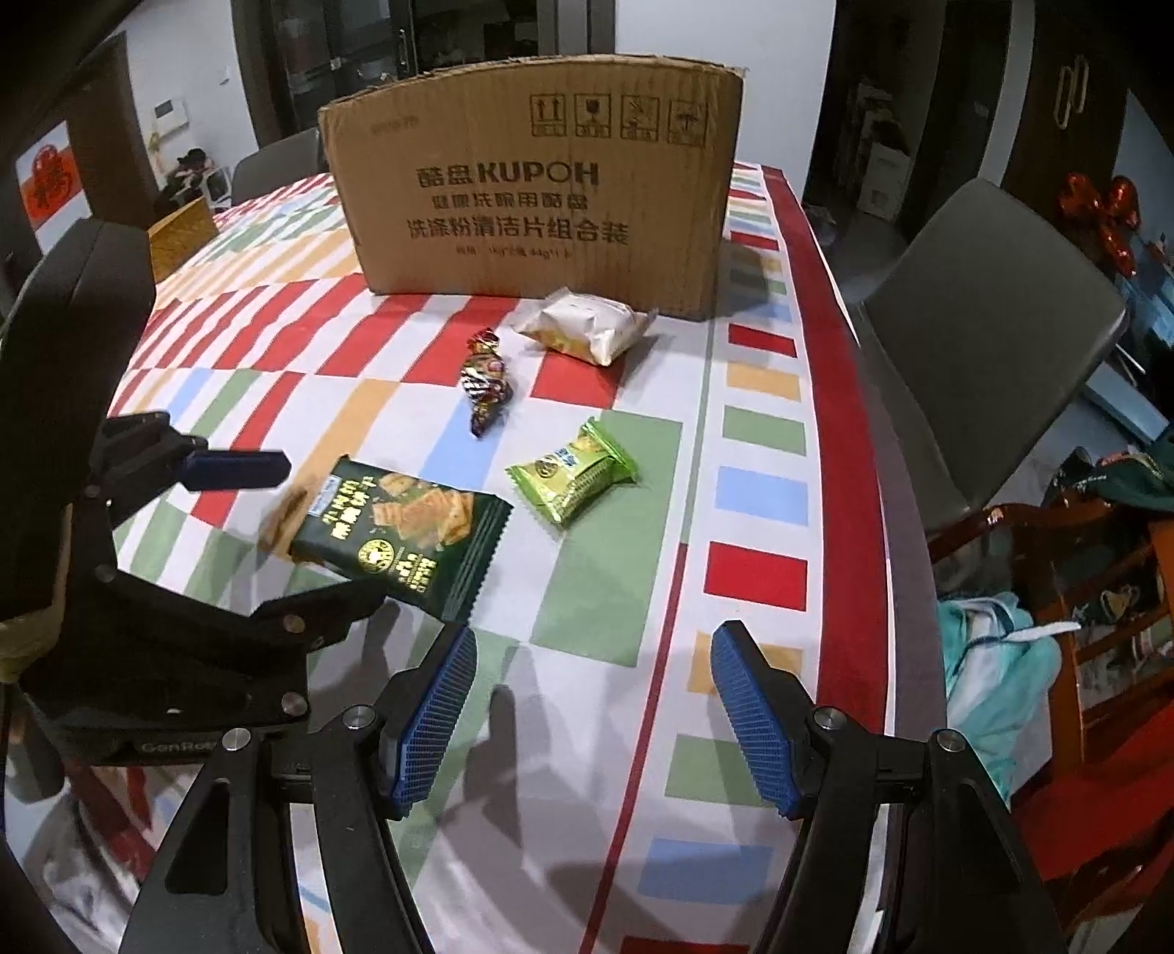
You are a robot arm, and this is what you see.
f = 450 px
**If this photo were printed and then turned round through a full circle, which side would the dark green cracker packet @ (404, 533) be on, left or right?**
left

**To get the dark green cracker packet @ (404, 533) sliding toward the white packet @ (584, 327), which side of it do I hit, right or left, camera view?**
left

